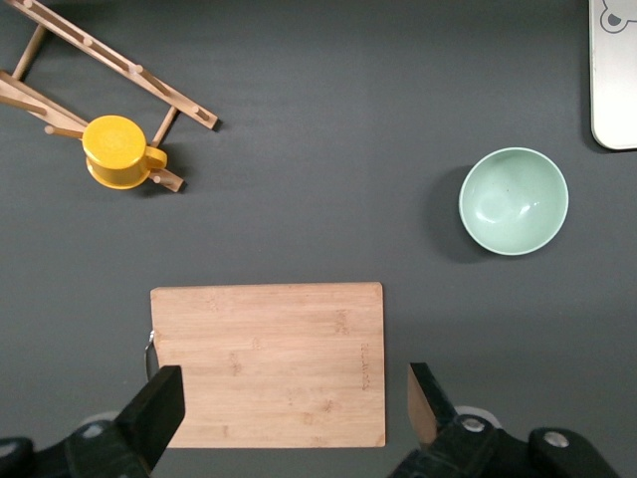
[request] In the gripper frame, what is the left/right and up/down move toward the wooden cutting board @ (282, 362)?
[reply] 47 mm left, 142 mm down
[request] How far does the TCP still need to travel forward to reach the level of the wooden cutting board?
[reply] roughly 375 mm
